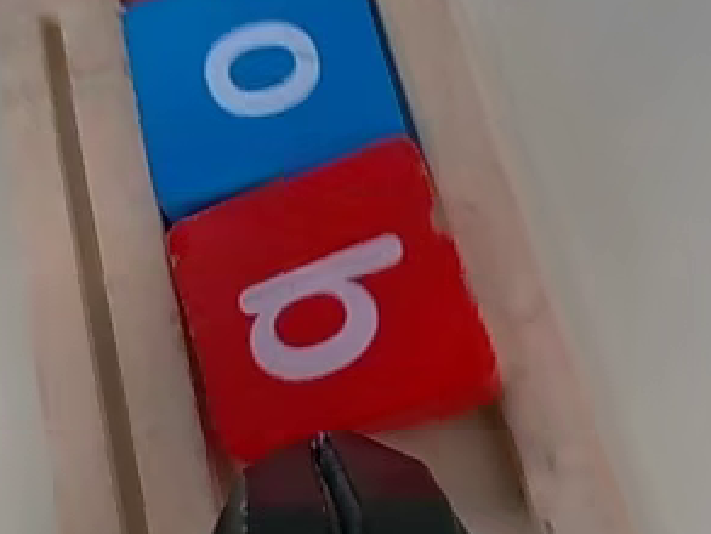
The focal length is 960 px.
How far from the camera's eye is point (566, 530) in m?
0.100

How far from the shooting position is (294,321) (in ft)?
0.344

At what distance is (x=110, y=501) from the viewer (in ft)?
0.342

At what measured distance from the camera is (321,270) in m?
0.108

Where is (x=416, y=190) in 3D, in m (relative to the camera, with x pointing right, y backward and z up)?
(0.007, -0.111, 0.008)

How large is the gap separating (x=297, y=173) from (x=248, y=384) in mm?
27

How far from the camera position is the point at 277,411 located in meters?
0.100

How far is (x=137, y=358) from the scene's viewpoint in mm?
111

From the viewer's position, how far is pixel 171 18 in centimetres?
12.7

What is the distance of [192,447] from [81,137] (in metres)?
0.046

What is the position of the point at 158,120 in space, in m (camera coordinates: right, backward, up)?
(-0.024, -0.120, 0.018)

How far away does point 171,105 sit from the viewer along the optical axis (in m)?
0.121

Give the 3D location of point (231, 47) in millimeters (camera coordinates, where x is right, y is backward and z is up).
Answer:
(-16, -124, 27)

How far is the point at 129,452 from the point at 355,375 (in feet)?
0.091

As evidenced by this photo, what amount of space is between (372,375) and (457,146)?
0.033 metres

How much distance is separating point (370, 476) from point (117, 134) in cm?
6.5

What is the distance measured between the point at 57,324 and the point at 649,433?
7.1 centimetres

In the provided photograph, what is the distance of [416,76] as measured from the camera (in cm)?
12.5
